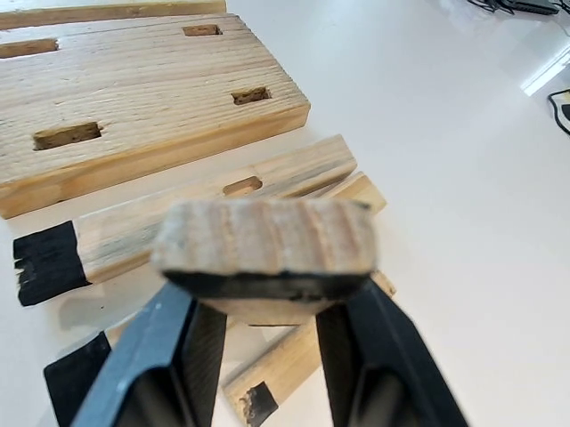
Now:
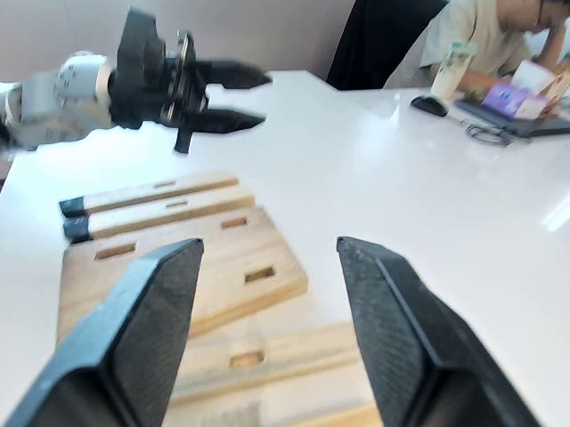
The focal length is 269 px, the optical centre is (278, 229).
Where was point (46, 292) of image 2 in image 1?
out of view
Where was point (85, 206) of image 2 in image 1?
out of view
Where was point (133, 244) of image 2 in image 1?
[52, 41]
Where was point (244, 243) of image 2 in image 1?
[223, 56]
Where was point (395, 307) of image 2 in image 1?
on the gripper
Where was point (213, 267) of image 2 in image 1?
[185, 79]
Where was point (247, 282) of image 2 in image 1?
[236, 102]
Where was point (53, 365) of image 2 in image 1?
on the gripper
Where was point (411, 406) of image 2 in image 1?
on the gripper
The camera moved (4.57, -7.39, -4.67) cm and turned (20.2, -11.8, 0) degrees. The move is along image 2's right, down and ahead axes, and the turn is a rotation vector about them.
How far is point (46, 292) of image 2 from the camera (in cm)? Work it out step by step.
Same point in image 1: out of view, so can't triangulate
Estimated depth ≈ 27.9 cm
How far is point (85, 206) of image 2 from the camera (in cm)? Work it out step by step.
Same point in image 1: out of view, so can't triangulate
Estimated depth ≈ 33.8 cm
